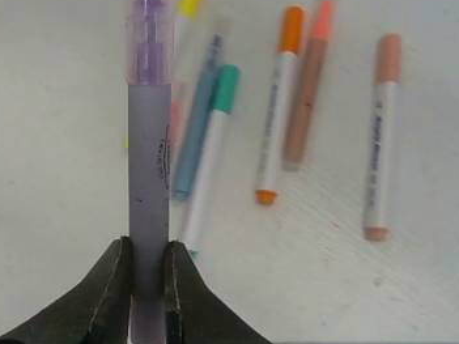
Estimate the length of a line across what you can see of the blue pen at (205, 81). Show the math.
Actual size ≈ 12.1 cm
Edge pixels: (179, 199), (221, 16)
Size in the image = sqrt((221 - 179)^2 + (199 - 16)^2) = 188 px
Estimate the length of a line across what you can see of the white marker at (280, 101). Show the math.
Actual size ≈ 12.3 cm
Edge pixels: (264, 205), (295, 7)
Size in the image = sqrt((295 - 264)^2 + (205 - 7)^2) = 200 px
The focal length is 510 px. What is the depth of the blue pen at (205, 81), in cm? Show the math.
Depth = focal length * actual size / size in the image = 510 * 12.1 / 188 = 32.8 cm
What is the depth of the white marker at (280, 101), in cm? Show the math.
Depth = focal length * actual size / size in the image = 510 * 12.3 / 200 = 31.4 cm
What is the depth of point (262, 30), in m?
0.32
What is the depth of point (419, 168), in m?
0.30
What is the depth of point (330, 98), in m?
0.31
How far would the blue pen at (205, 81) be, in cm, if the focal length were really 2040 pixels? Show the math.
Depth = focal length * actual size / size in the image = 2040 * 12.1 / 188 = 131.3 cm
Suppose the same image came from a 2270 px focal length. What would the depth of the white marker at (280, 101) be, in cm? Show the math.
Depth = focal length * actual size / size in the image = 2270 * 12.3 / 200 = 139.6 cm
